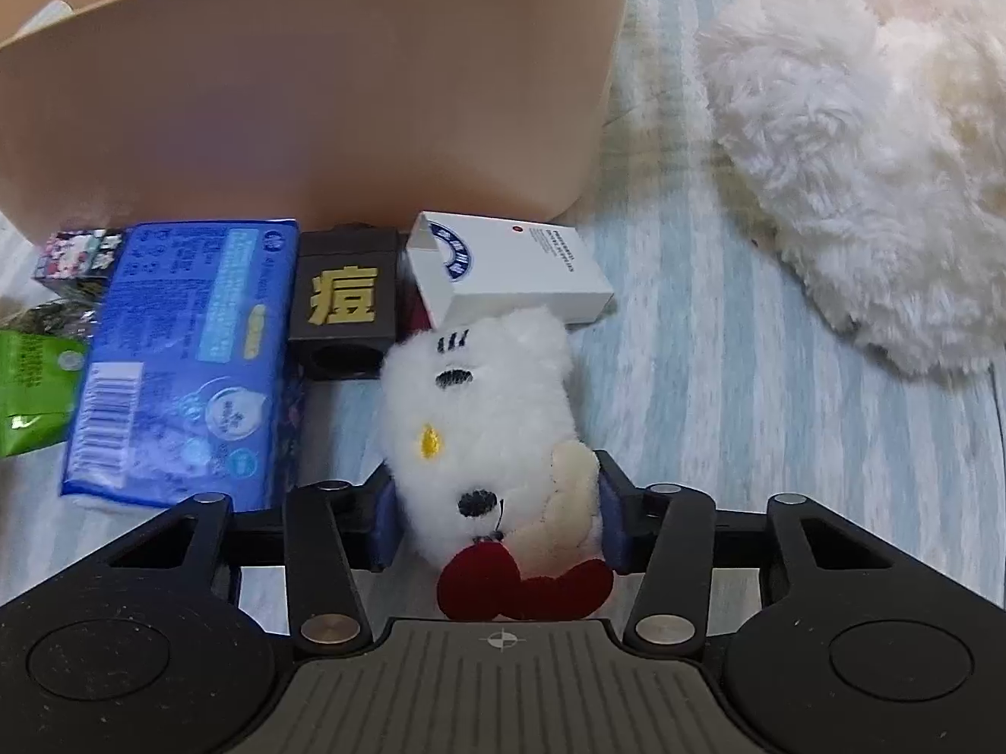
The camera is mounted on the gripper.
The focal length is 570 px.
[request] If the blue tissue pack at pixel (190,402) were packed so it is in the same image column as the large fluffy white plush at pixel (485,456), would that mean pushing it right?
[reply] yes
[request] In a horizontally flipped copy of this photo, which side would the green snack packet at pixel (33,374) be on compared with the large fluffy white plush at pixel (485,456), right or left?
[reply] right
